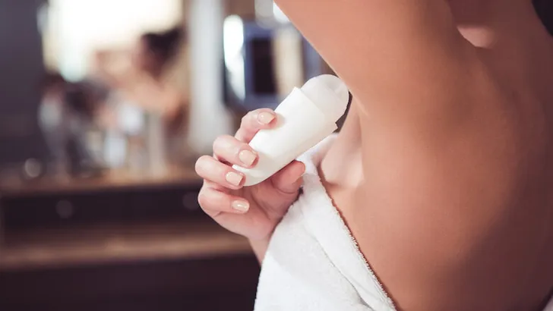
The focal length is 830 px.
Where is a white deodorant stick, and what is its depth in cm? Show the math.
Location: (298, 126)
Edges: (244, 185), (340, 80)
Apparent size = √((340 − 244)² + (185 − 80)²) = 142 px
Physical size ≈ 9.5 cm
Depth = focal length × physical size / apparent size = 830 × 9.5 / 142 = 55.5 cm
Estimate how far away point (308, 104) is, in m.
0.547
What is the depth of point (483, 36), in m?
0.537
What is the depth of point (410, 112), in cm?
48.1
